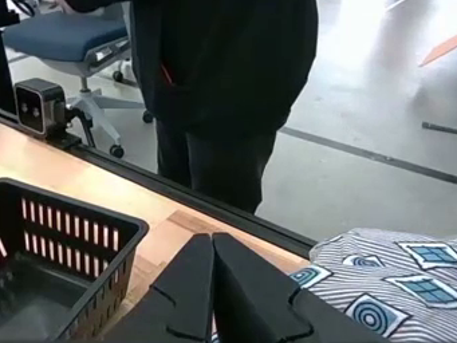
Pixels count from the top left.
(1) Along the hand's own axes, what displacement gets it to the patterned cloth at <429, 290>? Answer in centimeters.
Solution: Right 9.4 centimetres, down 4.9 centimetres, forward 5.2 centimetres
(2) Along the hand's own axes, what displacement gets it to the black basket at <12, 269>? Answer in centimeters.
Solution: Left 11.3 centimetres, down 9.8 centimetres, forward 14.3 centimetres
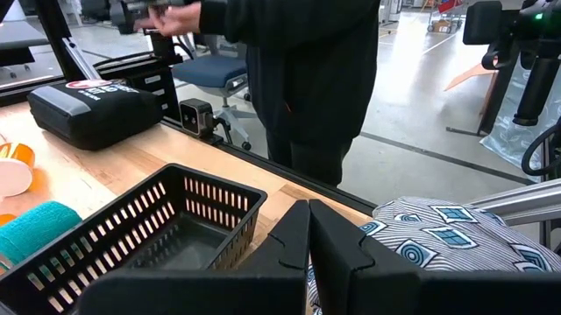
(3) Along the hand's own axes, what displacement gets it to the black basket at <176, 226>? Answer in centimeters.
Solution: Left 11.4 centimetres, down 9.9 centimetres, forward 14.0 centimetres
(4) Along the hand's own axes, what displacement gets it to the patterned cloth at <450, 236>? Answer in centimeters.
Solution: Right 9.5 centimetres, down 5.0 centimetres, forward 5.3 centimetres
